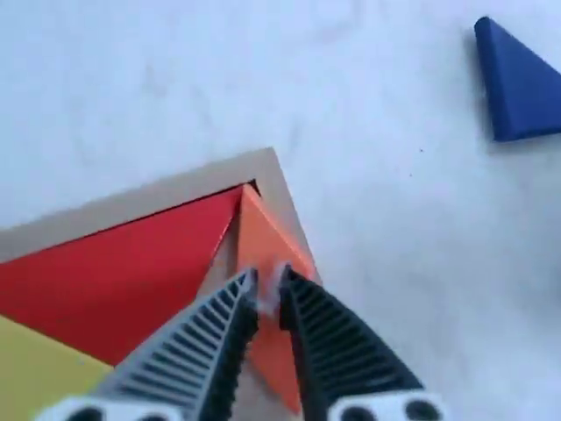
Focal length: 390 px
How far does the camera sit from the tray at (159, 196)?
5.1in.

how far away is the orange triangle at (260, 235) from the camera in this shot
5.1in.

Please tell me the depth of the spot at pixel (138, 299) as seen from the camera.
4.9in.

Depth estimate for the spot at pixel (212, 172), please.
5.2in.

distance from camera to the spot at pixel (249, 69)?
5.5in.

What's the z-distance of the spot at pixel (241, 133) from the camera?
5.4in.

